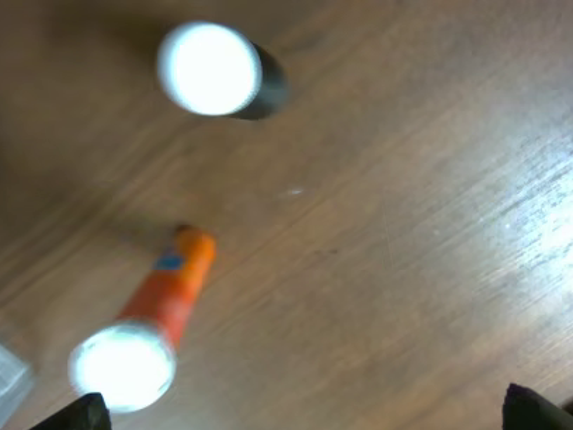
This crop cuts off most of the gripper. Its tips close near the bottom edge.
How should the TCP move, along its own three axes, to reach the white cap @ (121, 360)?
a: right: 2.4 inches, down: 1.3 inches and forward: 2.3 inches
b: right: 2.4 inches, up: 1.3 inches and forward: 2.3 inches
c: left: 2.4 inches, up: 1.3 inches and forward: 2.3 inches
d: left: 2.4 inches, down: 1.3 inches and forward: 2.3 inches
d
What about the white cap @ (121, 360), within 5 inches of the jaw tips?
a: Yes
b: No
a
